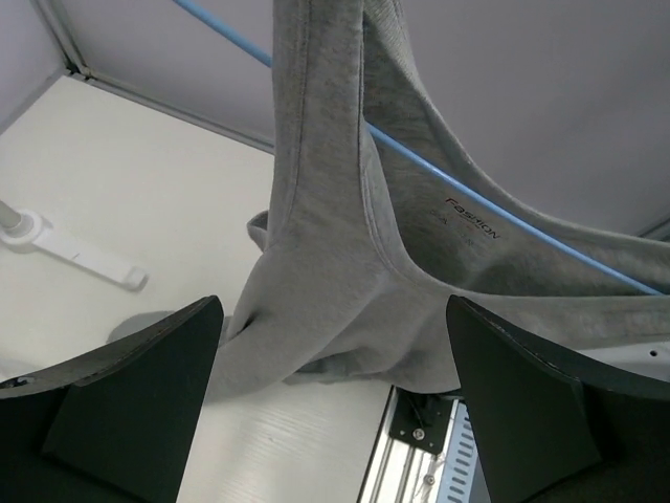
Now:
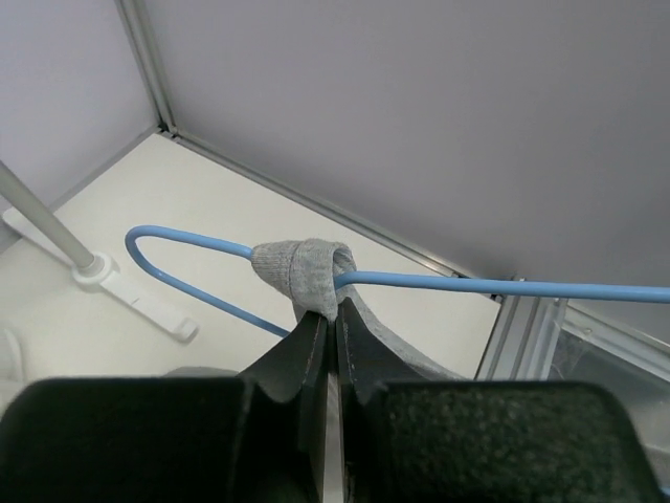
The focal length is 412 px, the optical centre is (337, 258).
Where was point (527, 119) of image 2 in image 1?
[449, 29]
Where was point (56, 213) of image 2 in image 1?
out of view
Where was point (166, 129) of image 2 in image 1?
[77, 70]
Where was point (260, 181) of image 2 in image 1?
[190, 120]
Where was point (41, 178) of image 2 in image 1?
out of view
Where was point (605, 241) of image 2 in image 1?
[529, 147]
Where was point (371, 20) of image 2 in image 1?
out of view
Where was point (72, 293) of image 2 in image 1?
[4, 257]
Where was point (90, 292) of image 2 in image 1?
[24, 253]
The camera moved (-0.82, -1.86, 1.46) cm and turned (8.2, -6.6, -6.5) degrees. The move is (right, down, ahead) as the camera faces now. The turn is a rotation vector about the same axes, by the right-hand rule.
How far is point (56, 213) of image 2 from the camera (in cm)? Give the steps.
In image 1: out of view, so can't triangulate
Estimated depth ≈ 67.6 cm
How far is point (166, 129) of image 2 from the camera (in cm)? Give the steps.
In image 1: (77, 70)
Lens distortion: small
Without the rotation = (77, 70) rotated by (-8.2, 6.6, 6.5) degrees = (168, 124)
Disparity in y = 124 - 129 = -5 px, too small to triangulate
Estimated depth ≈ 83.6 cm
